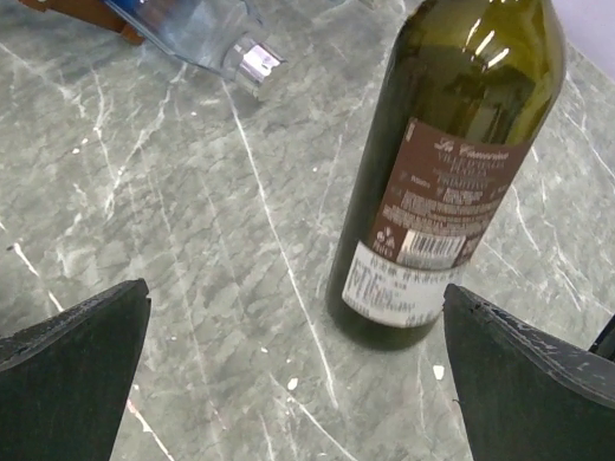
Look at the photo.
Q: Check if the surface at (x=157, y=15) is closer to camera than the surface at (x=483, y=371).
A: no
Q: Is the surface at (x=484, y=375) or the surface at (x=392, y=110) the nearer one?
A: The surface at (x=484, y=375) is closer to the camera.
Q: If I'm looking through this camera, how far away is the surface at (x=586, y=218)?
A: 466 mm, roughly.
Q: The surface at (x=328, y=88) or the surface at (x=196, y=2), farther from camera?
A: The farther one is the surface at (x=328, y=88).
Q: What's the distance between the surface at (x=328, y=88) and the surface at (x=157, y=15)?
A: Straight line: 169 mm.
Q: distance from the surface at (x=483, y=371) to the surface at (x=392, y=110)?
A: Estimated: 138 mm.
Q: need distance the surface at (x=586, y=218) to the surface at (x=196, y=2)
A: Around 381 mm.
